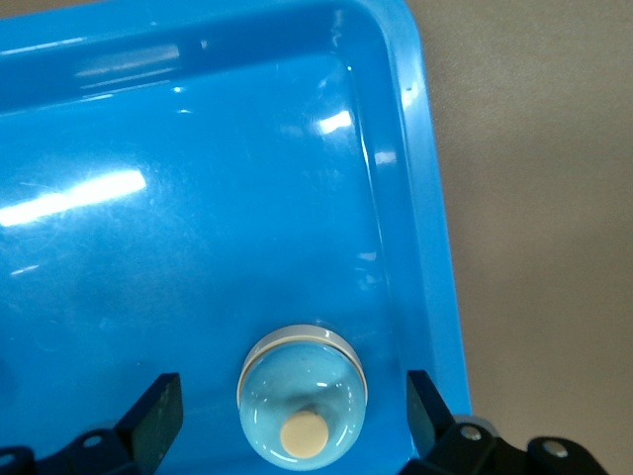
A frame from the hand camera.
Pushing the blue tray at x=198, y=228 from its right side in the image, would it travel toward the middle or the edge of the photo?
the edge

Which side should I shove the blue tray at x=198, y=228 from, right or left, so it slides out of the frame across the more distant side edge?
left

